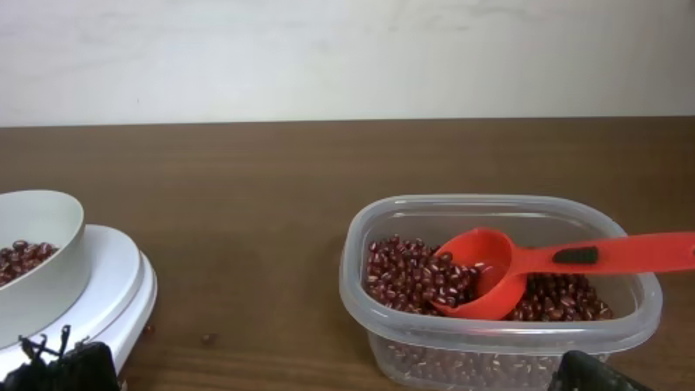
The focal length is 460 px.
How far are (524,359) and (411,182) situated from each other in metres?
0.262

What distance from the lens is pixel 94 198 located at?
1.552 feet

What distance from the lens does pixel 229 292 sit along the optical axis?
34.1 cm

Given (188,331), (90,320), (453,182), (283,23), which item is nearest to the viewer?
(90,320)

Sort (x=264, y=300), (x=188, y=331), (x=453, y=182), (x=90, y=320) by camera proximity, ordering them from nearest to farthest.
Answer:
(x=90, y=320) < (x=188, y=331) < (x=264, y=300) < (x=453, y=182)

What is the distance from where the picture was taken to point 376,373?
274mm

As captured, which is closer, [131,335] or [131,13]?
[131,335]

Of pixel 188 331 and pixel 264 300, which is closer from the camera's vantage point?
pixel 188 331

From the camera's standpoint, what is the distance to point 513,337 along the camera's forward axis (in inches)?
8.20

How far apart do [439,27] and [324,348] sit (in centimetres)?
41.3

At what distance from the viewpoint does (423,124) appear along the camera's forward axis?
23.34 inches

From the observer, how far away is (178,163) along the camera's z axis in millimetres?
533

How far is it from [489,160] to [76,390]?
47.5 centimetres

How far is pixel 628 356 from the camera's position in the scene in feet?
0.907

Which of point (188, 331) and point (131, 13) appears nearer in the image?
point (188, 331)

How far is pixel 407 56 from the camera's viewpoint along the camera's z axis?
569mm

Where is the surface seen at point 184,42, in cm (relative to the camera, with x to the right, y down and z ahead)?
(-21.0, -19.6, 58.3)

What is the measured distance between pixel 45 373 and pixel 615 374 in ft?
0.319

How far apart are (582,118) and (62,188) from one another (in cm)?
62.8

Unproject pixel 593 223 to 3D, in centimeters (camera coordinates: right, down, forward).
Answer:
(14.8, 1.7, 27.4)

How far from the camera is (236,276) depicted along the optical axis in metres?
0.355

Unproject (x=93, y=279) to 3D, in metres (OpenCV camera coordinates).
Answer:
(-0.168, 0.055, 0.294)

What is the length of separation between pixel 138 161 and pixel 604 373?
556 millimetres
